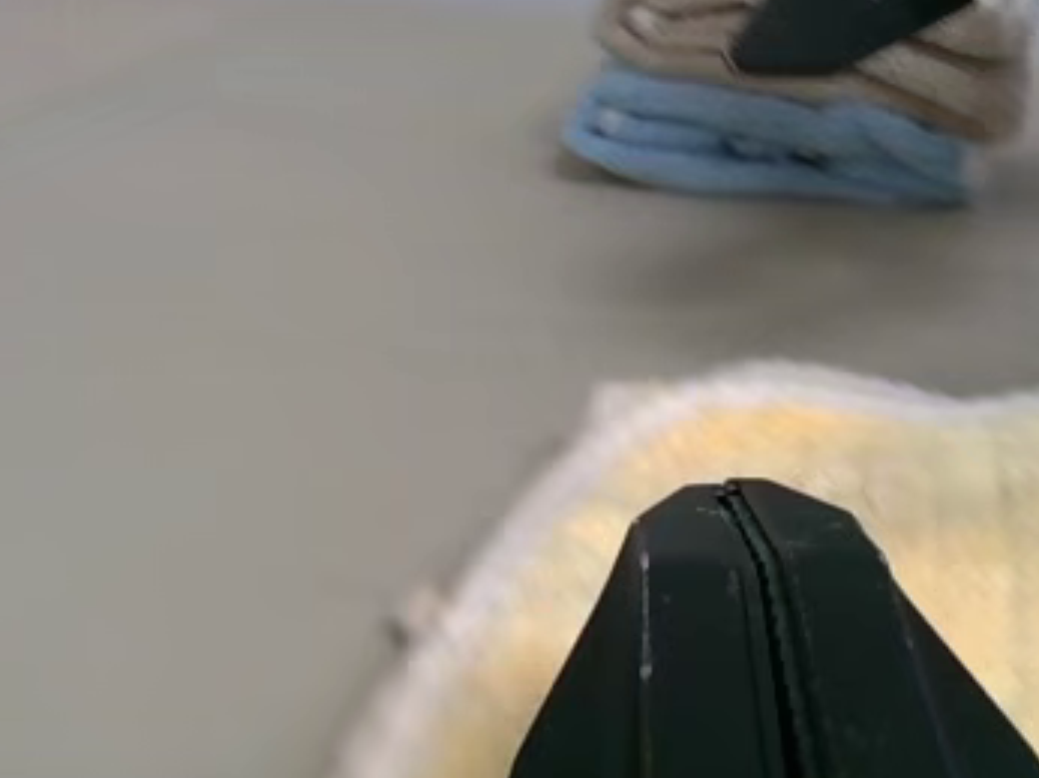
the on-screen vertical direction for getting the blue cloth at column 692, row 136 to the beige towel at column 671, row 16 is up
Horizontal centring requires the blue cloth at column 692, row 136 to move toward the left.
